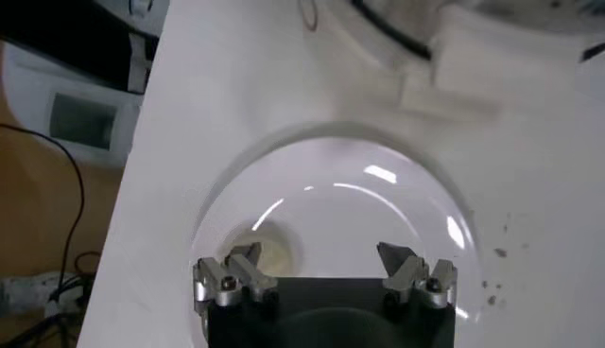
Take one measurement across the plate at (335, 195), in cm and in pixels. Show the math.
Actual size ≈ 29.5 cm
Edge pixels: (226, 186), (478, 263)
Size in the image = √((478 − 226)² + (263 − 186)²) = 264 px
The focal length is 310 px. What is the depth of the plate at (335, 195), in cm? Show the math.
Depth = focal length × actual size ÷ size in the image = 310 × 29.5 ÷ 264 = 34.6 cm
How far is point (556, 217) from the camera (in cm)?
37.4
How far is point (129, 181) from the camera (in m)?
0.348
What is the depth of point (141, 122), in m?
0.353
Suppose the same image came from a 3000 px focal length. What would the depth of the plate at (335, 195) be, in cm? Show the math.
Depth = focal length × actual size ÷ size in the image = 3000 × 29.5 ÷ 264 = 335.2 cm
